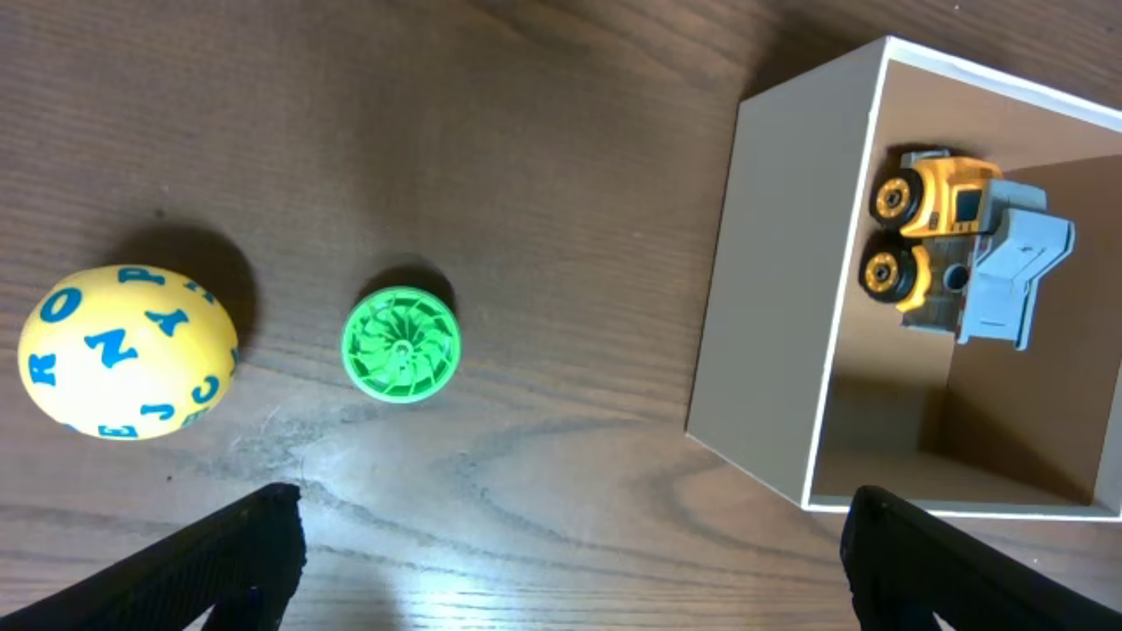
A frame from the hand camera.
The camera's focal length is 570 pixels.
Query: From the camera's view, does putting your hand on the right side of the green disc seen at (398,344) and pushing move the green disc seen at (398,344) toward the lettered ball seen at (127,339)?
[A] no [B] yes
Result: B
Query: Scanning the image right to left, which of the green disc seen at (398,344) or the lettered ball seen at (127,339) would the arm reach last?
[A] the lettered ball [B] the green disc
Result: A
